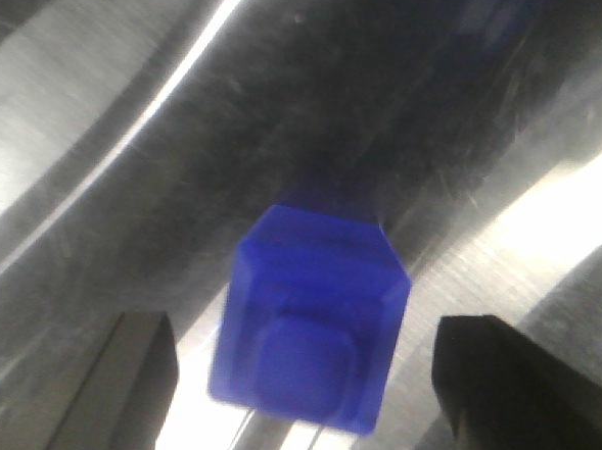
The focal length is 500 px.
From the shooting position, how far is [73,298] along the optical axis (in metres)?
0.185

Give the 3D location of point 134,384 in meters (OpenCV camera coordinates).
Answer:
(-0.027, 0.026, 0.083)

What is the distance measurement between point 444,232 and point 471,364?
0.320 feet

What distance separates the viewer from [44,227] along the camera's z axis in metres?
0.181

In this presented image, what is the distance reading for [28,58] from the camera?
17.2cm

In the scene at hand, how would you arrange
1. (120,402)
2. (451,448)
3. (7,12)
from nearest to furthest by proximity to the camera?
(120,402)
(7,12)
(451,448)

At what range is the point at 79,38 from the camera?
17.1cm

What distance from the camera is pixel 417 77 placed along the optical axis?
0.175 meters

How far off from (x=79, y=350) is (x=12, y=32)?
11.6 cm

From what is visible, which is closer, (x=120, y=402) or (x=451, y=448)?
(x=120, y=402)

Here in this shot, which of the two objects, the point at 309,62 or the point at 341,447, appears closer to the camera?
the point at 309,62

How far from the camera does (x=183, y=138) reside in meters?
0.177

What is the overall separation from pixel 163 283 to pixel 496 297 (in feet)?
0.401

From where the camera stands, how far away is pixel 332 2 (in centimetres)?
17.1

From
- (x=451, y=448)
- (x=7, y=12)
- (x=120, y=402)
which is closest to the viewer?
(x=120, y=402)

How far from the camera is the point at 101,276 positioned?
18.4 centimetres

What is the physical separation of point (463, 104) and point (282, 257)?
0.307 ft

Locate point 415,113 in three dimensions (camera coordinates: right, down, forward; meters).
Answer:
(0.040, -0.039, 0.177)

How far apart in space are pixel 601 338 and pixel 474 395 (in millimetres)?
133

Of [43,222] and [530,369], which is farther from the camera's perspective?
[43,222]

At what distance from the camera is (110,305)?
7.34 inches

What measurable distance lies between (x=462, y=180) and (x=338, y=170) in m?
0.044

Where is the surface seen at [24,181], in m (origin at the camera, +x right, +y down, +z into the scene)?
(-0.099, -0.016, 0.179)
